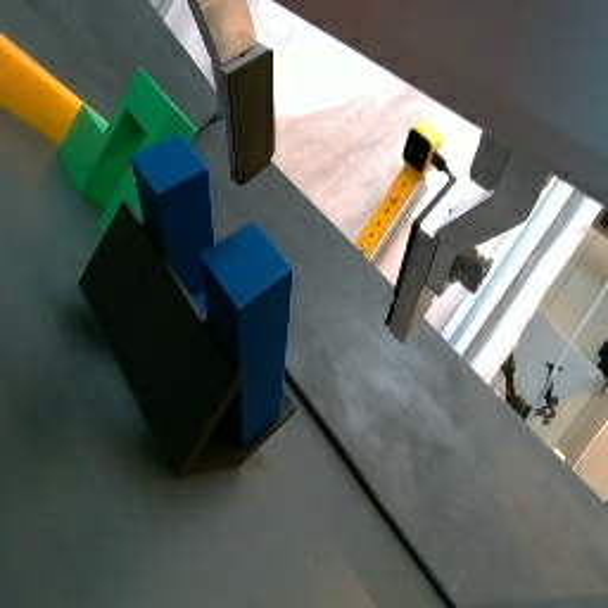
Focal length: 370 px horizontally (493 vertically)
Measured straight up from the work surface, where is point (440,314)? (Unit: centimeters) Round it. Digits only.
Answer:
17
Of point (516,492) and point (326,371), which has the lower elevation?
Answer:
point (326,371)
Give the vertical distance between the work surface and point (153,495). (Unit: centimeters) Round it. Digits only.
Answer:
0
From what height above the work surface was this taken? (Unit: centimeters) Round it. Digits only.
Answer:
10
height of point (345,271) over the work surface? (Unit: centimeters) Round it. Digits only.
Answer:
11
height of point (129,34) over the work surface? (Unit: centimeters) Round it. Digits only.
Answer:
11
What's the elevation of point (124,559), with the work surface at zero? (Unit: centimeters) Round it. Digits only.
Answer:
0
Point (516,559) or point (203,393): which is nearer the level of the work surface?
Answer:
point (203,393)
